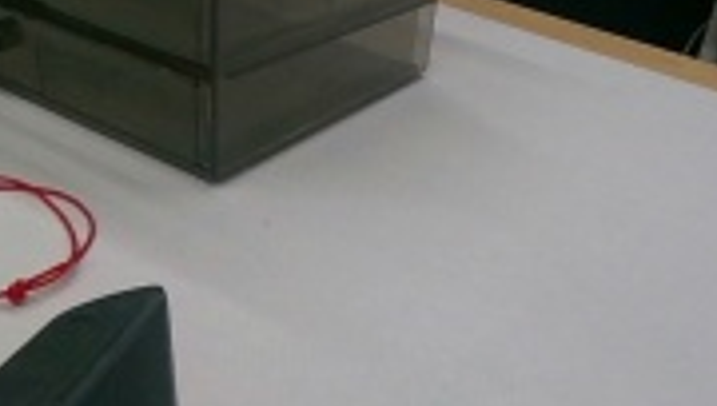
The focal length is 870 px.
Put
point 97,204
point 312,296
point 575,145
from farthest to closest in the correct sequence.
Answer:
point 575,145, point 97,204, point 312,296

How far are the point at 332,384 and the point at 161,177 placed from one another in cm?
11.0

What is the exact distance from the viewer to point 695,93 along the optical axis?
0.396 metres

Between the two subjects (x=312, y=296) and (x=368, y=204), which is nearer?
(x=312, y=296)

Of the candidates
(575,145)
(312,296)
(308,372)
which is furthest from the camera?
(575,145)

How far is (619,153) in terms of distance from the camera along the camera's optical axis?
333mm

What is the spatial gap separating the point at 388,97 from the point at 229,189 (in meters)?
0.099

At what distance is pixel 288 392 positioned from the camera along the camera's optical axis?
0.666 ft

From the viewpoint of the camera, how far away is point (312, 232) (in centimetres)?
26.5

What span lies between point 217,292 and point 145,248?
2.9 centimetres

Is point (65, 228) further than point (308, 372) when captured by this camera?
Yes

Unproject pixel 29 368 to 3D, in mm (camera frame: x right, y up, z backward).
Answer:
(-30, -15, -80)

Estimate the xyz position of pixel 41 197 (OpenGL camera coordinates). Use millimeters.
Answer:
(-95, 1, -270)

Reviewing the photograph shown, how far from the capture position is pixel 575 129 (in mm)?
349

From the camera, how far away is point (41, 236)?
0.251 m

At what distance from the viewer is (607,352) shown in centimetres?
22.5

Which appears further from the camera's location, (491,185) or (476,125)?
(476,125)

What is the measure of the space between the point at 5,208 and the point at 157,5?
75 millimetres

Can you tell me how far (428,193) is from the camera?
0.293 meters

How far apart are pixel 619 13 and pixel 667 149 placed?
58.04 inches

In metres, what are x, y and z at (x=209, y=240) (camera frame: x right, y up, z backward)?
(-0.043, -0.012, -0.256)

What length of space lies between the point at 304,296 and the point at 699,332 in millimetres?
111

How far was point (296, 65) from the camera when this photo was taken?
30.0 centimetres
